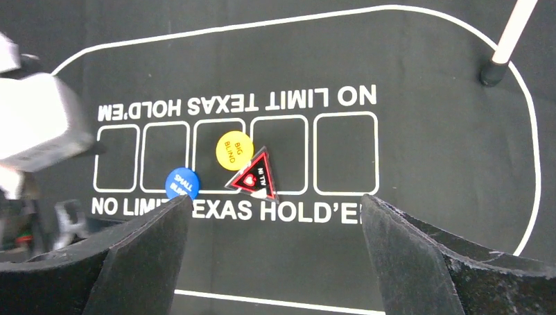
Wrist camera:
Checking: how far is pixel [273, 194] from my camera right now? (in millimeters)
352 mm

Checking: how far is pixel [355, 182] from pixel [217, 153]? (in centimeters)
17.2 cm

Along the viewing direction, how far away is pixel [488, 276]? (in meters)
0.060 m

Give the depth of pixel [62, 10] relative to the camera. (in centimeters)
48.7 cm

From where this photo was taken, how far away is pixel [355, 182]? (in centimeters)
33.7 cm

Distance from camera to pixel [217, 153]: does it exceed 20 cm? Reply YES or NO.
YES

